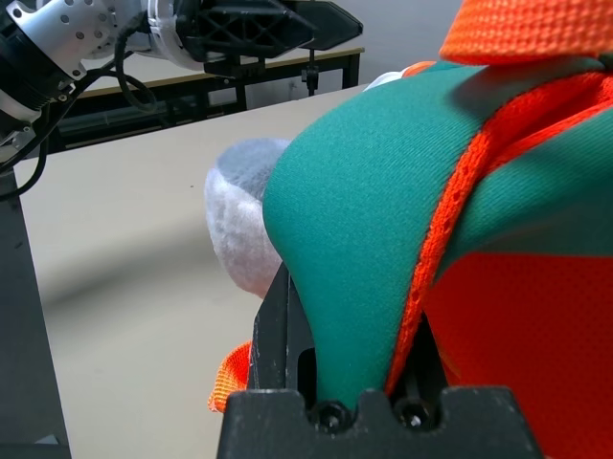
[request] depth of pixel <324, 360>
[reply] 7.6 centimeters.
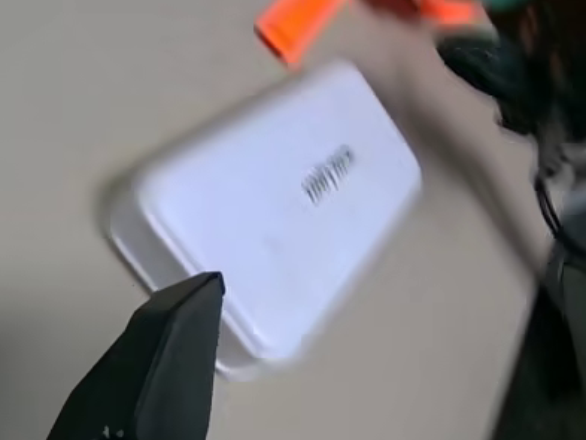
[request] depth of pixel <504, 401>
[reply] 37.7 centimeters.
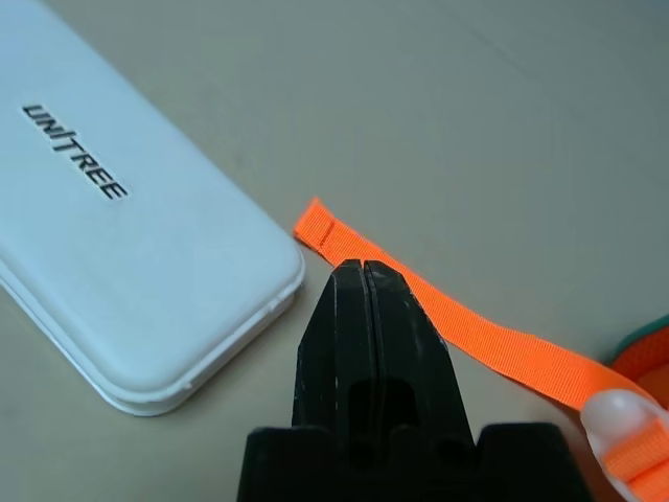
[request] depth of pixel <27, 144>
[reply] 16.1 centimeters.
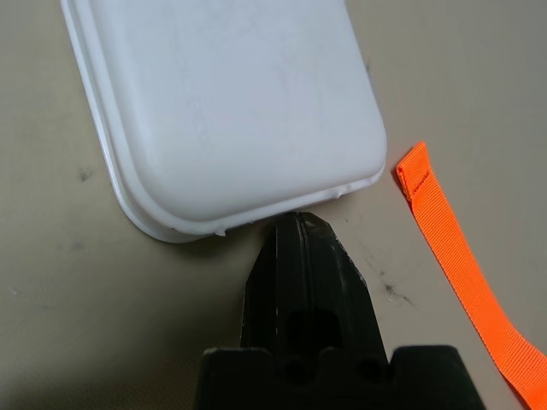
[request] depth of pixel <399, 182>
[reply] 15.6 centimeters.
